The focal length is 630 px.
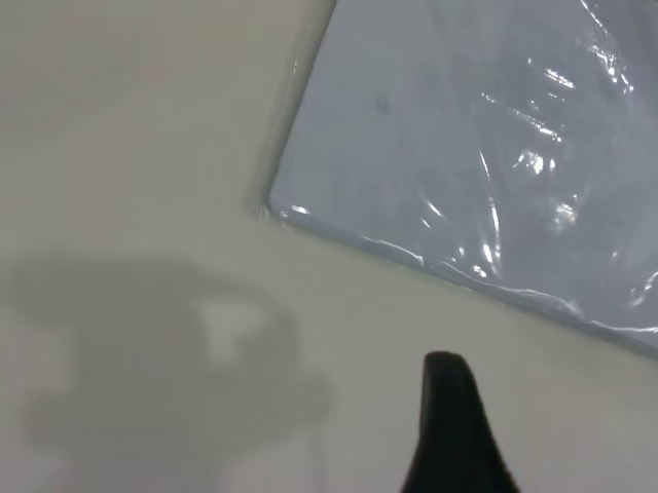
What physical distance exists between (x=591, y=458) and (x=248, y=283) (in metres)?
0.244

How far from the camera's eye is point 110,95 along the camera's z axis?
13.31 inches

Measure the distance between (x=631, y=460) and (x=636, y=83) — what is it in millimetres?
251

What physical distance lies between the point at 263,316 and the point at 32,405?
123 millimetres

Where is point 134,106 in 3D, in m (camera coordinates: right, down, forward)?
(-0.108, -0.080, 0.341)

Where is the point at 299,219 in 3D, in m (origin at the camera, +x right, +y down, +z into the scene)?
(-0.021, -0.020, 0.362)

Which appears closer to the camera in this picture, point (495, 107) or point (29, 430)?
point (29, 430)

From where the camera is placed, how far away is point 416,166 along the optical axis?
384 mm

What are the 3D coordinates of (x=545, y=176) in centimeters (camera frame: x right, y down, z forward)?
(13.4, -5.0, 40.6)

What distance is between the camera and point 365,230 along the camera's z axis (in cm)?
37.2

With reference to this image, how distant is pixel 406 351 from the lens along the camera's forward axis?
374mm

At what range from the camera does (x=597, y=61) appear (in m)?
0.425

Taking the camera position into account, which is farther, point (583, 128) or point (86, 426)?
point (583, 128)

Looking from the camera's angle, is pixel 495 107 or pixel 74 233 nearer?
pixel 74 233

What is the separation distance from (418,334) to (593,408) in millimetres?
128

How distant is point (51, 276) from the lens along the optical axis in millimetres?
323

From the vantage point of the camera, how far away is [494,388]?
1.272 ft

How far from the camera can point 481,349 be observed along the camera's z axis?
387 millimetres

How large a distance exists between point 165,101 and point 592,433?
1.078 ft

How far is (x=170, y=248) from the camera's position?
340mm

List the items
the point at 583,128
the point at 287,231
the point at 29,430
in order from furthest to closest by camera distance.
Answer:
the point at 583,128, the point at 287,231, the point at 29,430

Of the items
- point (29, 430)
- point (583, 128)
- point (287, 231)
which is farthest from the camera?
point (583, 128)

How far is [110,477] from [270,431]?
84mm
